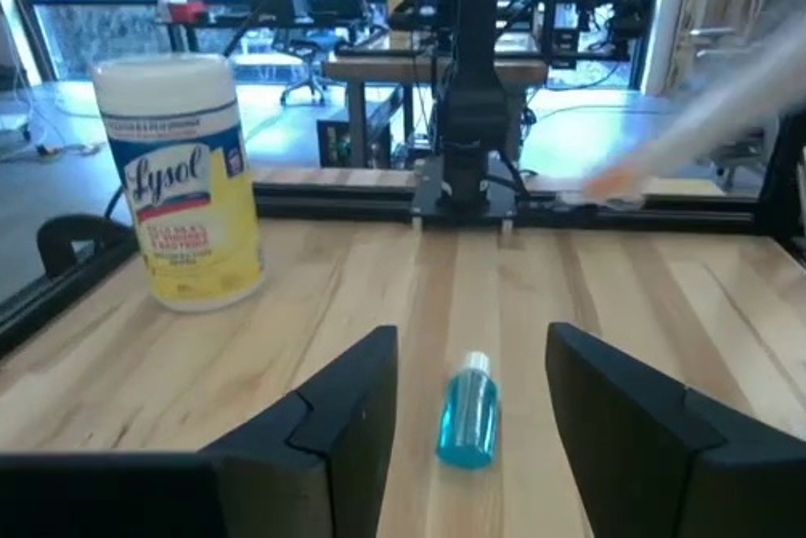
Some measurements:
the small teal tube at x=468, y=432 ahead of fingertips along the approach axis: 0.170 m
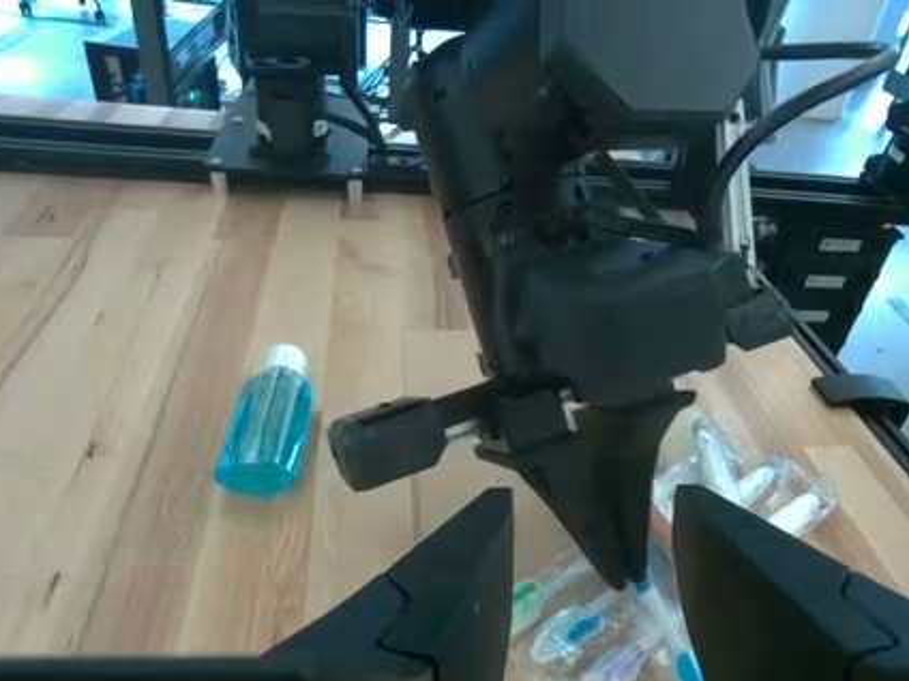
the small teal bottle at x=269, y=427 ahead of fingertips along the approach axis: 0.200 m
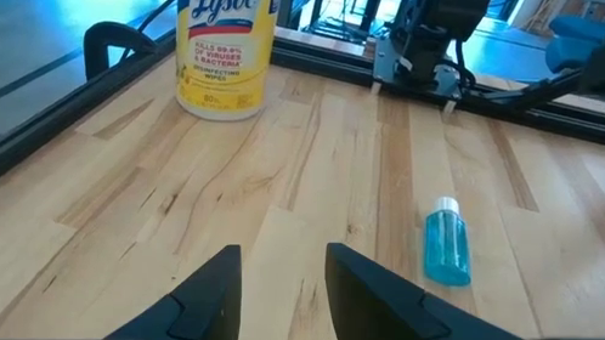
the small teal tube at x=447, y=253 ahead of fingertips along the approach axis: 0.179 m
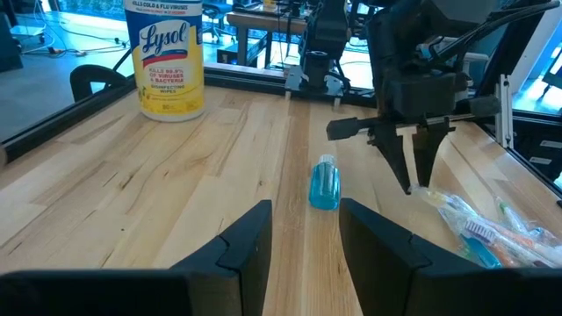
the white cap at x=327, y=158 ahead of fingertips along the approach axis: 0.269 m
